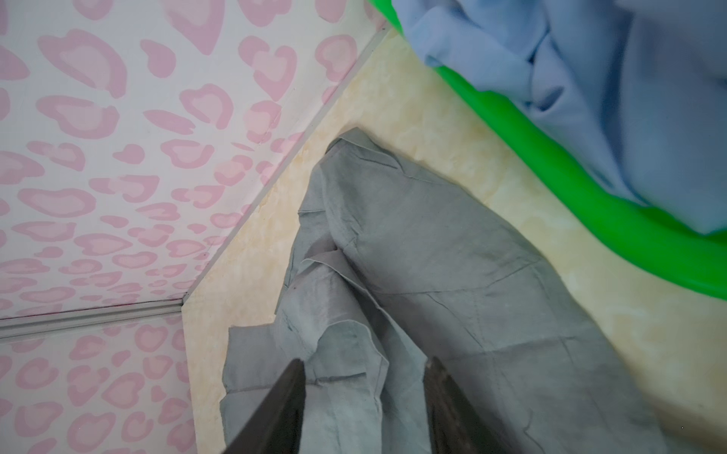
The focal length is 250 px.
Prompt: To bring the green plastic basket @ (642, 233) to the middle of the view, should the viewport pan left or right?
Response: right

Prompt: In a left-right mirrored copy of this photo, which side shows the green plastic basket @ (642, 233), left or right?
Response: left

